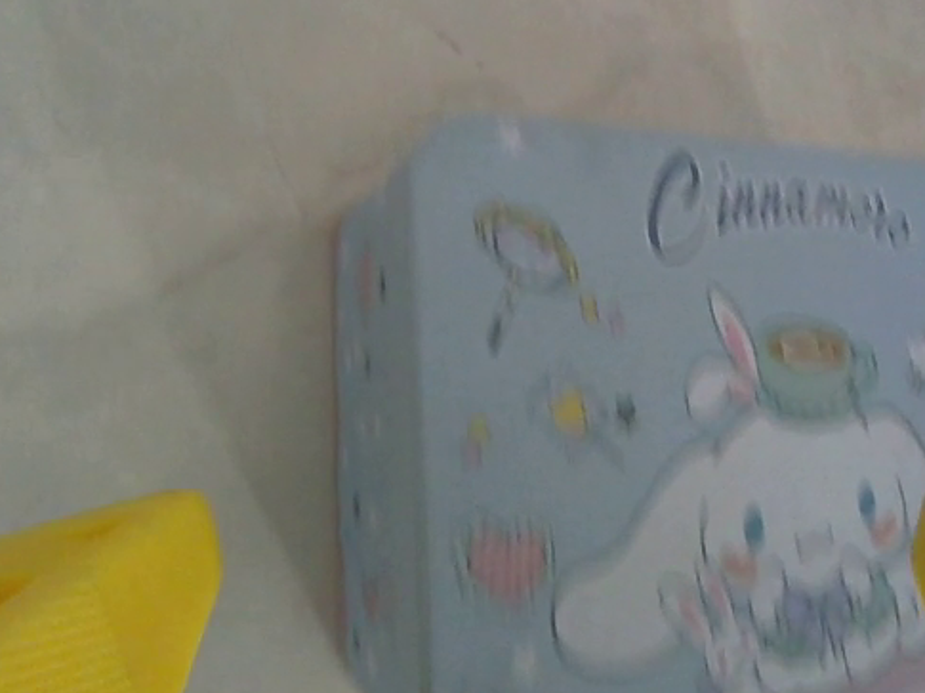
the pale blue cartoon-printed tin at (666, 378) lateral side = right
camera range to the pale blue cartoon-printed tin at (666, 378) = 0.15 m
